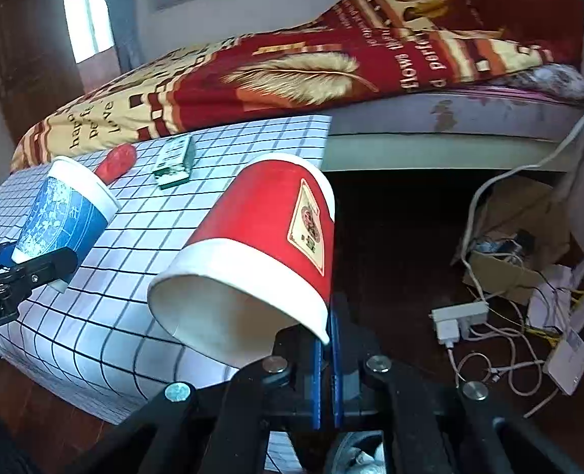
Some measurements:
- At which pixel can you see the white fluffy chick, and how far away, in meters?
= White fluffy chick not found
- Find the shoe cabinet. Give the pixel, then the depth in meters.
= No shoe cabinet visible
